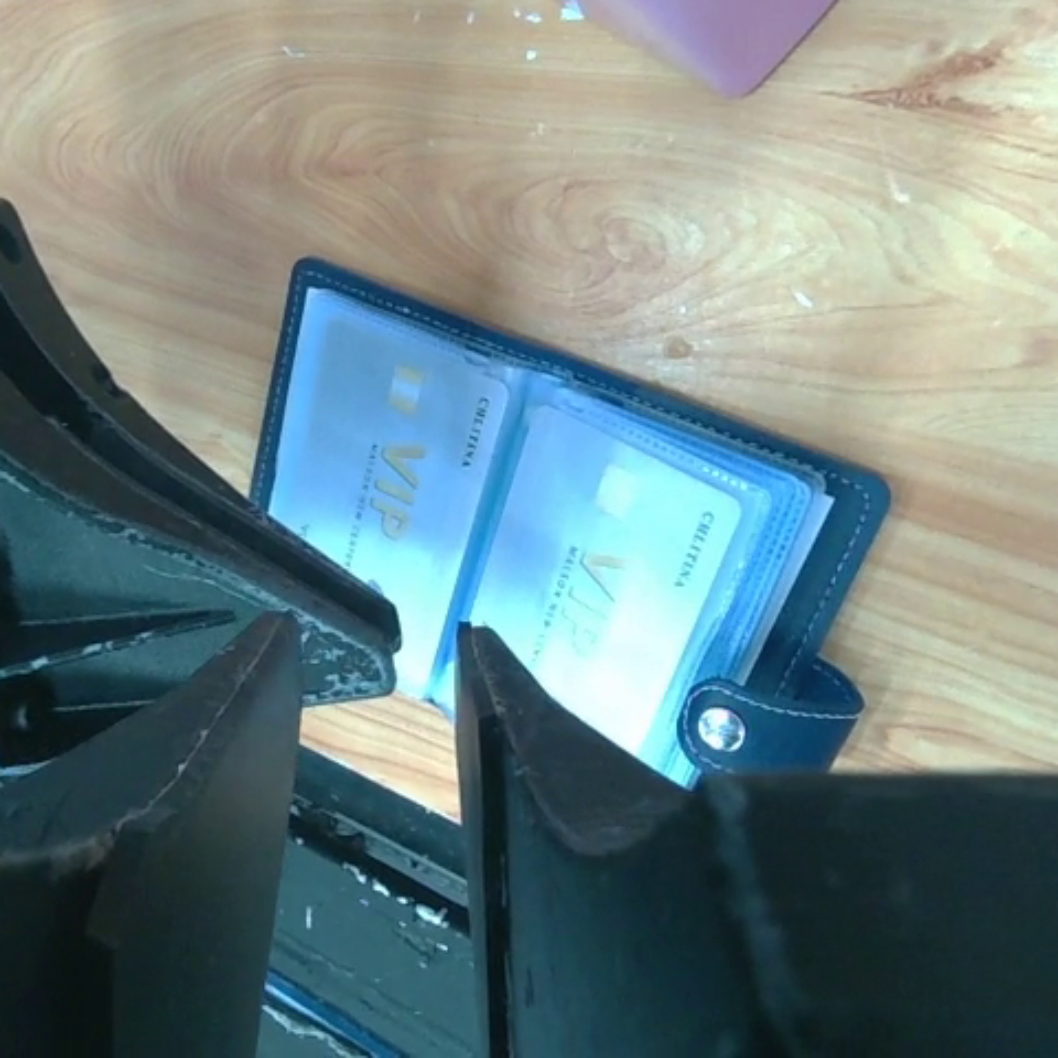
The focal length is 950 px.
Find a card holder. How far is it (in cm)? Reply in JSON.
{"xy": [554, 505], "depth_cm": 22.2}
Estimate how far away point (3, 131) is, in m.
0.307
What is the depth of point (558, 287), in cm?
22.0
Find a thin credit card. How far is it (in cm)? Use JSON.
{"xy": [605, 552], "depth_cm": 21.6}
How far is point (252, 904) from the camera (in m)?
0.110
